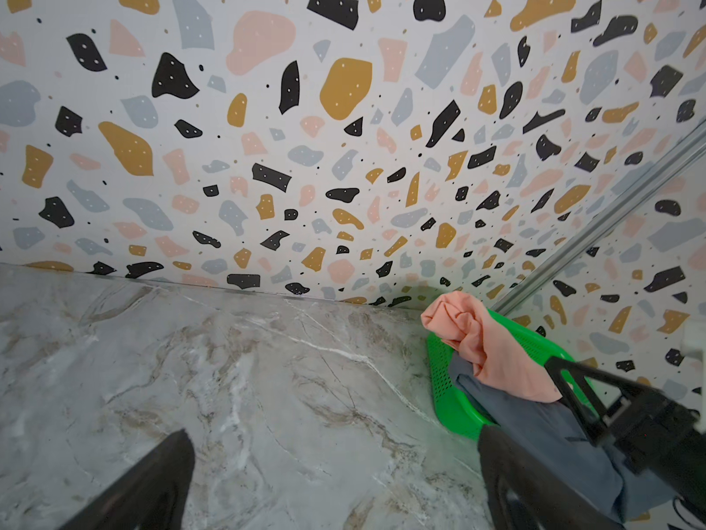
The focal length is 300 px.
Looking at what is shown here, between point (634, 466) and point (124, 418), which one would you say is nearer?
point (634, 466)

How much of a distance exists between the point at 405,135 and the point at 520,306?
0.586m

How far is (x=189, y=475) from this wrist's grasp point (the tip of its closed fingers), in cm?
4.6

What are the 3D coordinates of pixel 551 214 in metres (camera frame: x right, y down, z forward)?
(0.398, -0.093, 0.626)

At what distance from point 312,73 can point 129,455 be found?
0.427m

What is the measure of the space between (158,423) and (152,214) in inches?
9.56

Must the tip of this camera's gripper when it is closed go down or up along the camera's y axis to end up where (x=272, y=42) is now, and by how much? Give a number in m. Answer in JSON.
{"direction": "up", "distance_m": 0.262}

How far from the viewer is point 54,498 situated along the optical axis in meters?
0.246

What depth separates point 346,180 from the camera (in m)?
0.436

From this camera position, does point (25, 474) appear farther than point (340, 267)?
No

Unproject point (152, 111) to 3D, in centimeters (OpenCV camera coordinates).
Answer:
(-21.3, -15.1, 30.7)

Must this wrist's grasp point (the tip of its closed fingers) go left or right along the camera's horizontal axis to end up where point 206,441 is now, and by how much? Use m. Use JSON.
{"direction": "left", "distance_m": 0.165}

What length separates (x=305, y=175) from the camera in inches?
16.24

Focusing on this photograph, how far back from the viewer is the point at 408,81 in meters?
0.368

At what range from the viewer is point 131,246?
0.403 metres

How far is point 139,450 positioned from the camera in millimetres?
296

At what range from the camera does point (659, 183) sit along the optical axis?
599 millimetres

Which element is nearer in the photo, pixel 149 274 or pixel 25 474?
pixel 25 474

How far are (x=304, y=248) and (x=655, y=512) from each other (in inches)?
28.58

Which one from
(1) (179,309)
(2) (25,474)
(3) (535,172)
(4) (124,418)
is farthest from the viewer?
(3) (535,172)

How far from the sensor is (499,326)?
46.8 cm

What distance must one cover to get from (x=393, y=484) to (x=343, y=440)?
8.6 centimetres

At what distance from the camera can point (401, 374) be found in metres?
0.537

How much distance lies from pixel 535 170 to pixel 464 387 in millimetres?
362

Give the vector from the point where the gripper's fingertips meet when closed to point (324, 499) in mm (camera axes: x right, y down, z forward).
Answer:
(-29, 210, 256)

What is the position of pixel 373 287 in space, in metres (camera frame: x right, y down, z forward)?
(0.040, 0.045, 0.627)

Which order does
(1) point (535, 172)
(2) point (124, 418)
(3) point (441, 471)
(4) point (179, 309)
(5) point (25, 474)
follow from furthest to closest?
(1) point (535, 172) → (3) point (441, 471) → (4) point (179, 309) → (2) point (124, 418) → (5) point (25, 474)
